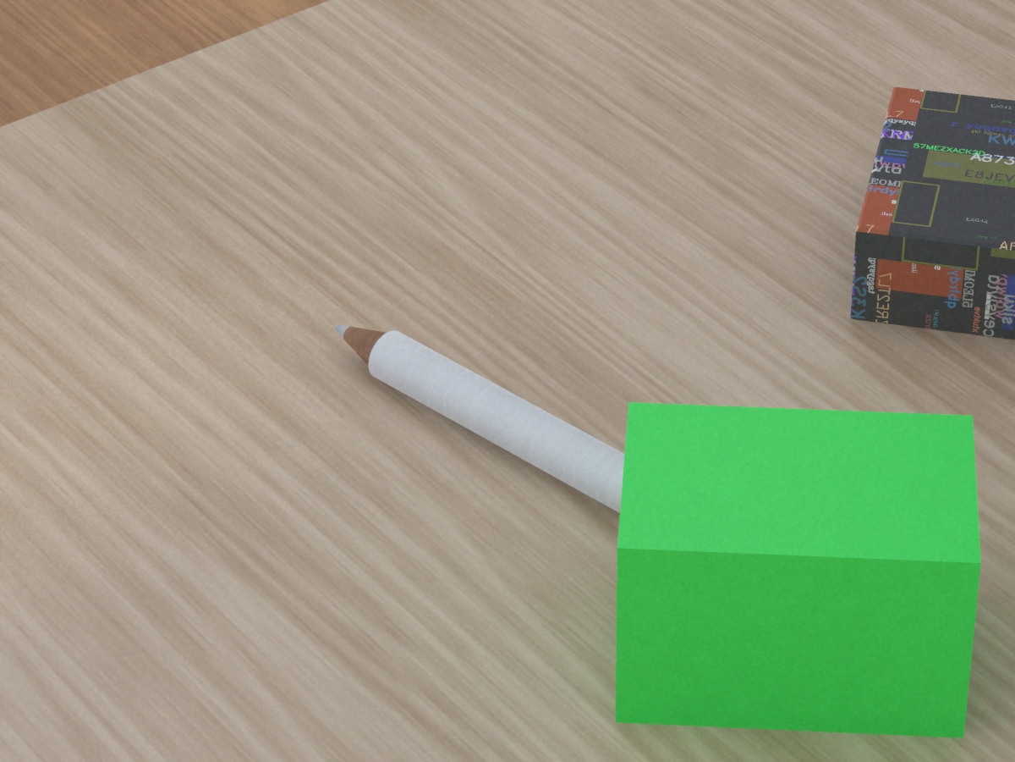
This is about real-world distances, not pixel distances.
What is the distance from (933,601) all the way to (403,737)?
124 mm

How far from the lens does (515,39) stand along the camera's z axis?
0.980m

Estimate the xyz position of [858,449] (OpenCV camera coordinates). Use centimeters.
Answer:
(7.9, 1.5, 74.1)

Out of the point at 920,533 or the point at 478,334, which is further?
the point at 478,334

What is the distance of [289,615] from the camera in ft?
2.550

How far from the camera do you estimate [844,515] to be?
0.723m

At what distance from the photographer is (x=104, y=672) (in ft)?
2.500

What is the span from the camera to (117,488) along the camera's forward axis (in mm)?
815

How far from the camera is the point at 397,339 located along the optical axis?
2.757ft

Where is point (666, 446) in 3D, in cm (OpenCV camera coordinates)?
(3.6, 1.5, 74.3)

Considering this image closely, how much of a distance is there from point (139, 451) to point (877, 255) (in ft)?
0.645

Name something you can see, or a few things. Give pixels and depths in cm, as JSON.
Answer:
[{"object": "block", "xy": [797, 570], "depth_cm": 71.5}]

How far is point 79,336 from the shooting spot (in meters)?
0.865

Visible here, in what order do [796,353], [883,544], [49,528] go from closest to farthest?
[883,544], [49,528], [796,353]

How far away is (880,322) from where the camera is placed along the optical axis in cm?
86.5

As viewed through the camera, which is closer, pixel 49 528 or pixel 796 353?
pixel 49 528

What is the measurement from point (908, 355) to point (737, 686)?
0.149 meters

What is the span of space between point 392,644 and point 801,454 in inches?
4.22
